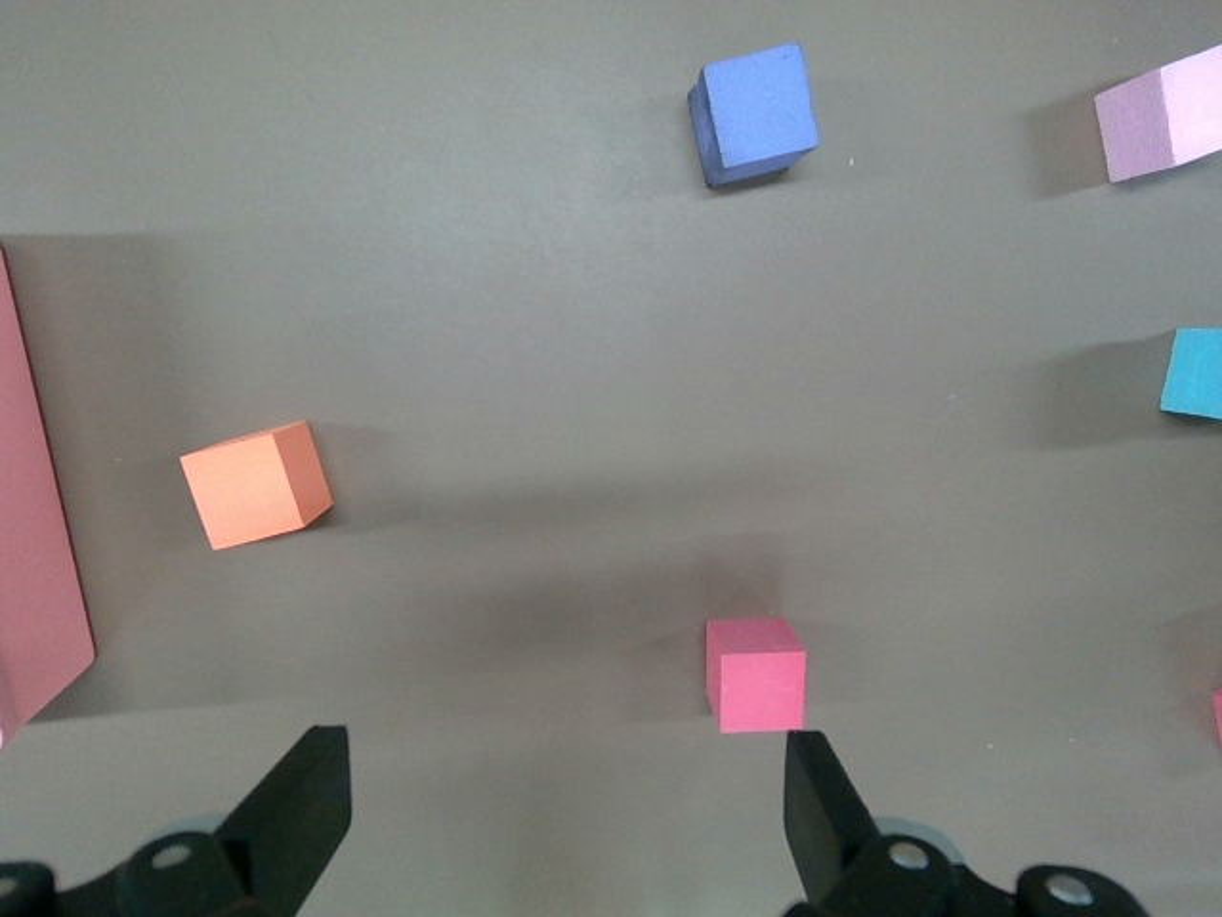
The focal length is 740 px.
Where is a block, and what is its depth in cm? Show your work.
Location: (753, 115)
Edges: (739, 58), (768, 173)
Span in the image = √((768 − 739)² + (173 − 58)²) = 119 px
Actual span ≈ 6.7 cm
Distance = focal length × actual span ÷ span in the image = 740 × 6.7 ÷ 119 = 41.7 cm
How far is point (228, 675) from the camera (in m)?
0.544
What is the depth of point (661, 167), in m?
0.488
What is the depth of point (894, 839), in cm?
10.8
